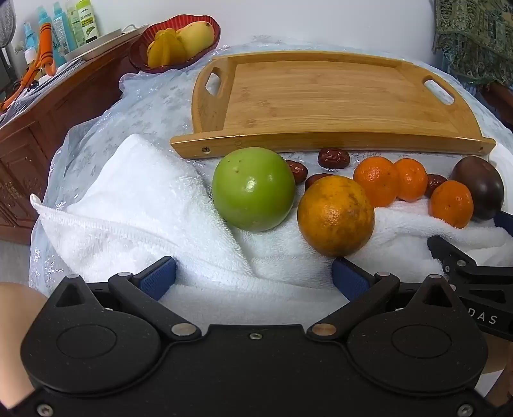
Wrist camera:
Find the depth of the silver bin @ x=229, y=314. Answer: can't see any silver bin
Locate the white towel with one point. Answer: x=135, y=205
Point to the green apple, then give the depth in mm. Answer: x=253, y=189, 143 mm
Do you see an empty bamboo tray anywhere? Answer: yes
How far does the camera sit from the red bowl? Answer: 376 mm
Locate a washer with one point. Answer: can't see any washer
